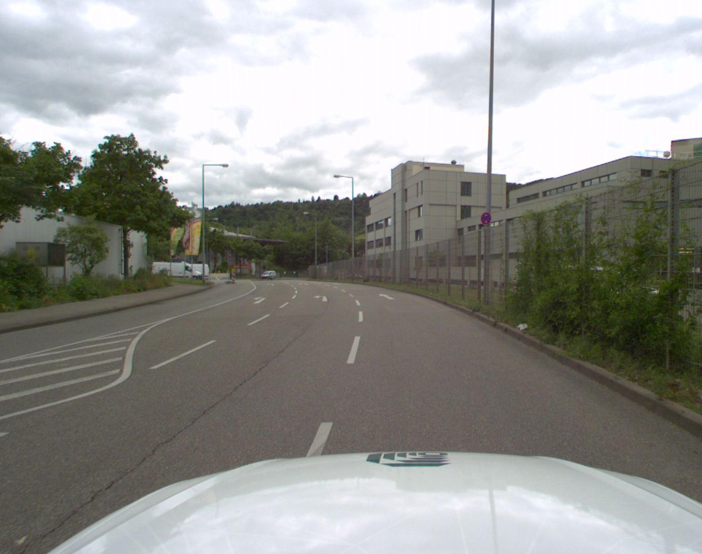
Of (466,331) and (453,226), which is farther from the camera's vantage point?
(453,226)

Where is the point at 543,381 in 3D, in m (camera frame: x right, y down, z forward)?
(2.55, 1.36, 6.29)

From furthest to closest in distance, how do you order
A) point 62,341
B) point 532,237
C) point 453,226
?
point 453,226, point 62,341, point 532,237

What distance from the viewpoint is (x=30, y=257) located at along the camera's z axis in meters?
22.9

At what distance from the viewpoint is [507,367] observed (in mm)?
7241

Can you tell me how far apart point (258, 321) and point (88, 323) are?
599cm

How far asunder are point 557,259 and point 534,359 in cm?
265

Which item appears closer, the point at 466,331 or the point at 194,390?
the point at 194,390

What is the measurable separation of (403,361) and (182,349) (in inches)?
186

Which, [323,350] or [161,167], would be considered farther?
[161,167]

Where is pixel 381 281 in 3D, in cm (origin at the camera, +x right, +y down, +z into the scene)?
(282, 37, 4109)

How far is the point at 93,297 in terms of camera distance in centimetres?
2506

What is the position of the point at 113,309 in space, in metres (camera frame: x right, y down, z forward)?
(-9.44, 1.29, 21.27)

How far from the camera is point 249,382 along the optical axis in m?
6.94

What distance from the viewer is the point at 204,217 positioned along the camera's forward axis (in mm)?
48360

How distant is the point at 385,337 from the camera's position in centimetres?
1075

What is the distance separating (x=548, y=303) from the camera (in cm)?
920

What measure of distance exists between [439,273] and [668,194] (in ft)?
59.1

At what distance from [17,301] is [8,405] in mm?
16883

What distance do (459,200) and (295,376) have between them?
6843 cm

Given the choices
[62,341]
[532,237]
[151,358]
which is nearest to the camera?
[151,358]

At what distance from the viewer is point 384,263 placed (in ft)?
132

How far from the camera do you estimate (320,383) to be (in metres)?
6.77
